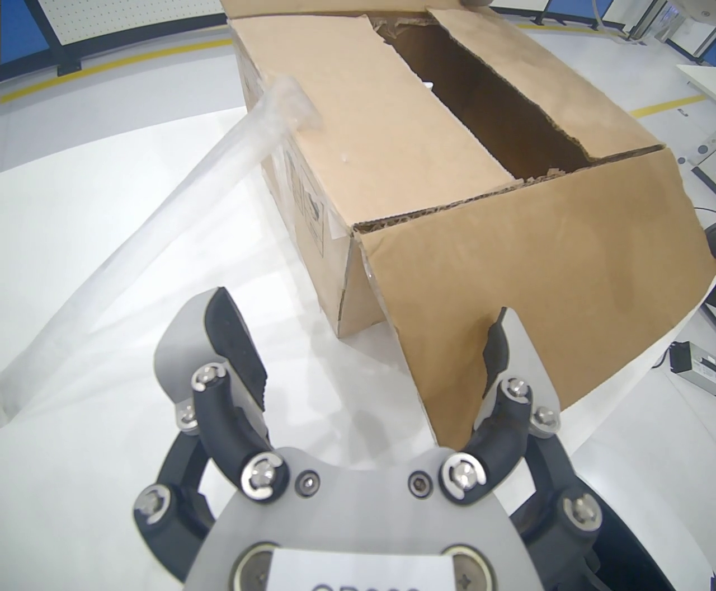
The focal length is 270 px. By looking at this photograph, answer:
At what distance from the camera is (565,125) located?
18.5 cm

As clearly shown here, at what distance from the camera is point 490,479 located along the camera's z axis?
58 mm

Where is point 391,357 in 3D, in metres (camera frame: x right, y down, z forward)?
(0.028, 0.061, 0.263)

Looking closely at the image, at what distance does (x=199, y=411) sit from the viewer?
0.071m

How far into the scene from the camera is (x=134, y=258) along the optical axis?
0.166 metres

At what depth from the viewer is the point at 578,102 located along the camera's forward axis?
0.210 metres

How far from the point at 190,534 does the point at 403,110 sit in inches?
8.50

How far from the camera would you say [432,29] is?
0.259 metres

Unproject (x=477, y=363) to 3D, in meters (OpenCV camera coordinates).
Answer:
(0.057, 0.034, 0.133)

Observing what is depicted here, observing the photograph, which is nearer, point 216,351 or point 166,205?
point 216,351

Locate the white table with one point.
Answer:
(67, 224)

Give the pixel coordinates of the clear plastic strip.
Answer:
(185, 185)

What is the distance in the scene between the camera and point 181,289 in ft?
0.864

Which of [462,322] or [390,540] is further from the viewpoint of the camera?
[462,322]

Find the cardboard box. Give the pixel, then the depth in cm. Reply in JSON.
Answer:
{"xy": [532, 251], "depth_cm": 14.1}

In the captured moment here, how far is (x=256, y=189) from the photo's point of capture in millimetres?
330

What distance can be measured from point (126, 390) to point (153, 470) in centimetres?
7.2

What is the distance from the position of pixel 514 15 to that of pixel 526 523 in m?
4.078

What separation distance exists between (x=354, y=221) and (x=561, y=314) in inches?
4.78
